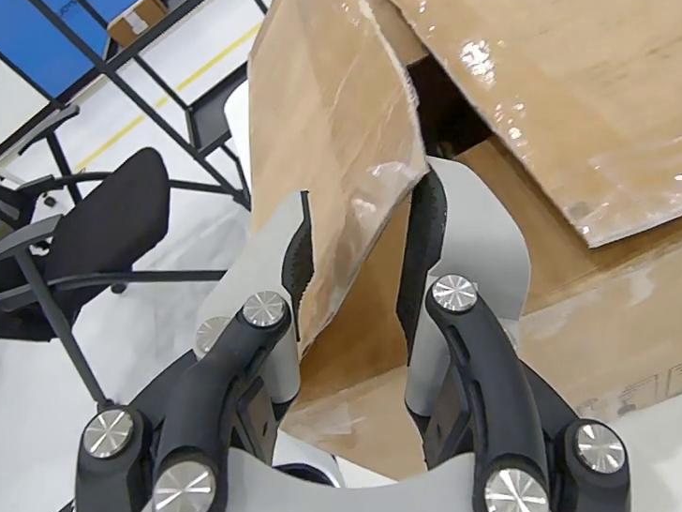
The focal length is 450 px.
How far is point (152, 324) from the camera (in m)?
1.43
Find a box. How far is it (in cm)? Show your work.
Position in the image: (148, 11)
Edges: (112, 40), (160, 0)
Span in the image = sqrt((160 - 112)^2 + (40 - 0)^2) = 62 px
True span ≈ 16.6 cm
Depth = focal length * true span / span in the image = 450 * 16.6 / 62 = 120.5 cm
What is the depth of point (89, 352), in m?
1.50
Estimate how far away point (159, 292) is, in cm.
152.9
